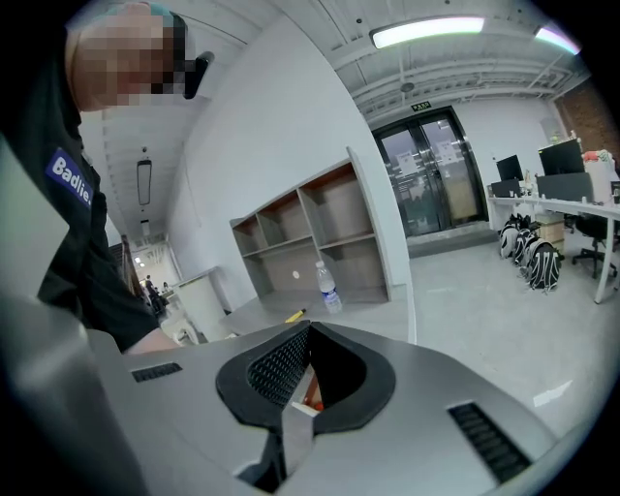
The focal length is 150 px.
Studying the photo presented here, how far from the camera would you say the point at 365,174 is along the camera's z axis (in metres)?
0.550

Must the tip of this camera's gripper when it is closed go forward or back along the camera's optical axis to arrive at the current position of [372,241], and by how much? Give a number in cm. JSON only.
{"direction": "forward", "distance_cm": 51.1}

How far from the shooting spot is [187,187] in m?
1.468

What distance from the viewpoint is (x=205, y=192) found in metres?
1.227

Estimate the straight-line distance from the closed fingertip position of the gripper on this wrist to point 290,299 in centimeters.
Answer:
78.3

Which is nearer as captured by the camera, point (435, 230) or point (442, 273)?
point (442, 273)

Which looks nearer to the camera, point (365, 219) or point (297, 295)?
point (365, 219)

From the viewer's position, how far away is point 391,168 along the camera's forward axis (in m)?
2.591

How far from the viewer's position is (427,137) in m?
2.005

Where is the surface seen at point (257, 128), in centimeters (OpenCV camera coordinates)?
(-33.4, -75.4, 73.5)

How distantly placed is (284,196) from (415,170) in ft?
10.268

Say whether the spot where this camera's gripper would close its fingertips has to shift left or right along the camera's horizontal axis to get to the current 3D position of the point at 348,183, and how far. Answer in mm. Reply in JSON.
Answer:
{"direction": "right", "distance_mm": 171}

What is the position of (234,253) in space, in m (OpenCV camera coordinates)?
(-0.664, 0.043, 1.200)

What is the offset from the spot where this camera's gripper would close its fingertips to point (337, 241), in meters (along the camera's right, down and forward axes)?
(0.116, -0.080, 0.473)

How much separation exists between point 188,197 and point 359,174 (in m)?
2.074

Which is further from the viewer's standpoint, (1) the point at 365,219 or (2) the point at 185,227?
(2) the point at 185,227

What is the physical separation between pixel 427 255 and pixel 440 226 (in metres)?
0.705

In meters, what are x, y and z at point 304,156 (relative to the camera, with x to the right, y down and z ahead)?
(-0.029, -0.457, 0.655)

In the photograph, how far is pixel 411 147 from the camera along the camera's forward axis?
2259mm

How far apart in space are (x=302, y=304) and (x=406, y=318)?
489 mm

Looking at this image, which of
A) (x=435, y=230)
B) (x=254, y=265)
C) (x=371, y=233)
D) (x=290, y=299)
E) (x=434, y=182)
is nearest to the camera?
(x=371, y=233)

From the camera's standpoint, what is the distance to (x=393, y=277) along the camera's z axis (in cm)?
60.6

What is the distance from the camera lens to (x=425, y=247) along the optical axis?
2526 mm

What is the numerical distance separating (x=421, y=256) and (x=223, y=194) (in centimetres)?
332.0

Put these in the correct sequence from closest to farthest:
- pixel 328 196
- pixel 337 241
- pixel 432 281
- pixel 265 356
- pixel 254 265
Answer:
pixel 265 356, pixel 337 241, pixel 328 196, pixel 254 265, pixel 432 281

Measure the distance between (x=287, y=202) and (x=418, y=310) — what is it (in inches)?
66.59

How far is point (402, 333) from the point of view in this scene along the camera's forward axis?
1.147 feet
